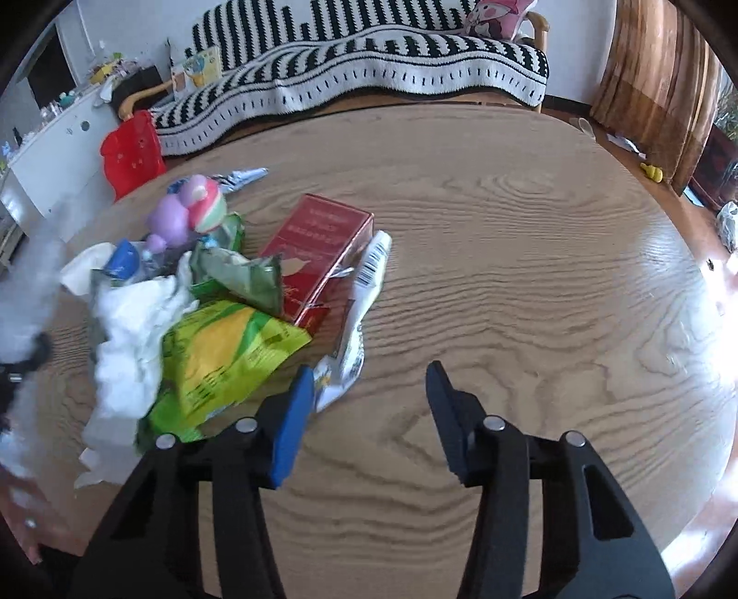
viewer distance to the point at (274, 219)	22 centimeters.
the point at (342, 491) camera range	11 centimeters.
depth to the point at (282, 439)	7 centimeters.
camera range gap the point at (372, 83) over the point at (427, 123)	39 centimeters.
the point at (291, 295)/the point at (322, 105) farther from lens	The point at (322, 105).
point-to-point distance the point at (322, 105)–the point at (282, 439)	95 centimeters.
